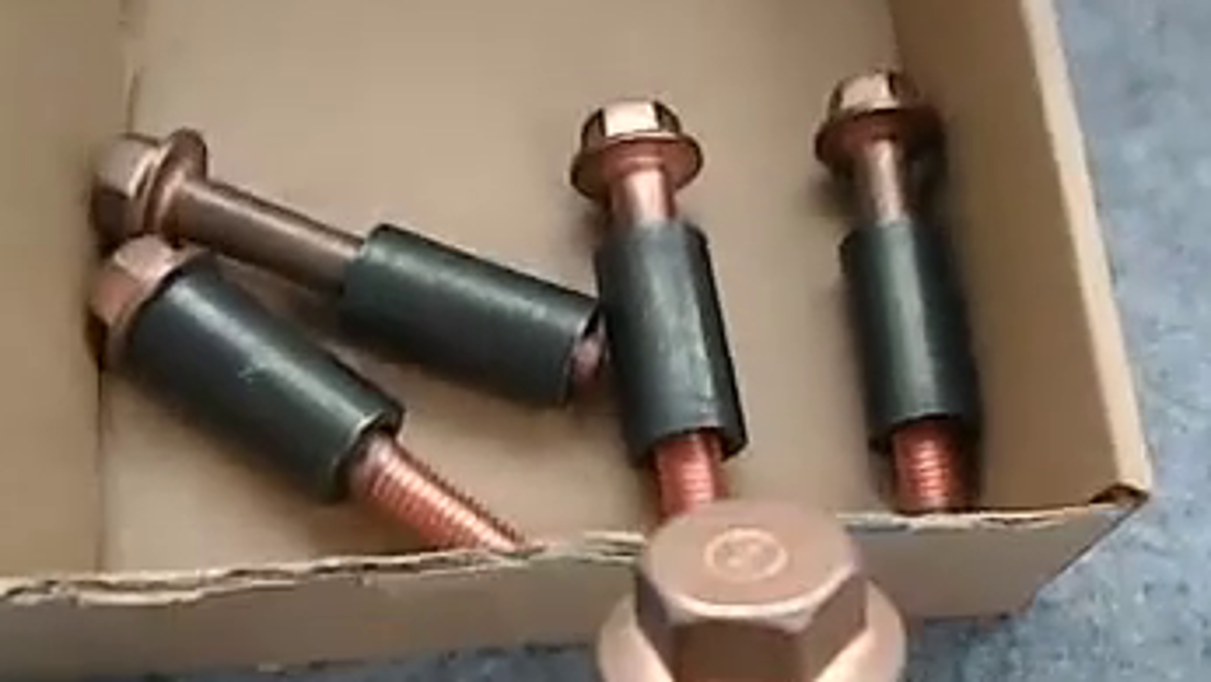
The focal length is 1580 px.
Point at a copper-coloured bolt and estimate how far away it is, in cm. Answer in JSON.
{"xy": [264, 382], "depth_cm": 21.4}
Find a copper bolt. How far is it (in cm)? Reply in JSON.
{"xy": [754, 645], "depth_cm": 10.2}
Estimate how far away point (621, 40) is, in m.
0.265
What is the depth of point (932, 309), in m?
0.240
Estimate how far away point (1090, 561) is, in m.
0.249
